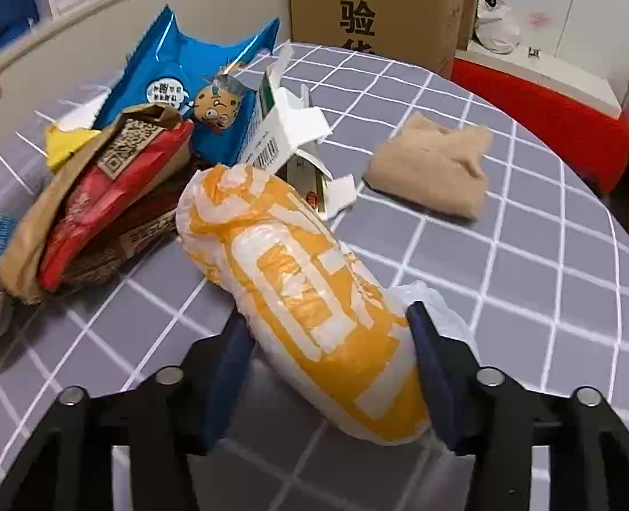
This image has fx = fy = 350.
**Question:** 200 millimetres: is the table seen at (557, 270) farther than that from the camera? True or false?
**Answer:** False.

**Question:** does the camera sit more than 180 millimetres from the point at (337, 487)
True or false?
**Answer:** False.

**Question:** Could you estimate how far the tan folded cloth seen at (432, 167) is from the camera? Answer in mm.
**Answer:** About 157 millimetres.

**Question:** Compute the depth of the blue snack bag seen at (193, 82) in camera coordinates. Answer in mm.
**Answer:** About 141 millimetres.

**Question:** Which of the red bench seen at (540, 110) and the torn white carton seen at (290, 127) is the camera farther from?
**Answer:** The red bench.

**Question:** How much distance separates the camera from the point at (267, 108)? Answer in mm.
**Answer:** About 150 millimetres.

**Question:** The point at (209, 256) closer than 150 millimetres to the lens? True or false?
**Answer:** True.

